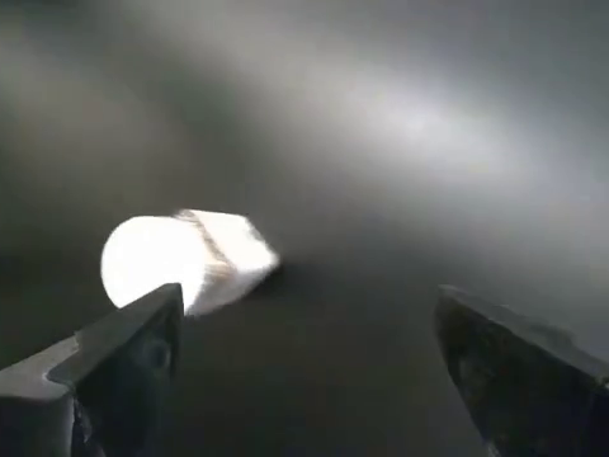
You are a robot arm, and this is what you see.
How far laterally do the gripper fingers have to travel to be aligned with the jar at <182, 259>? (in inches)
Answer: 1.8 inches left
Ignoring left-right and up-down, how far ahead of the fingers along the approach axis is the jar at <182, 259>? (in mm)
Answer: 70 millimetres
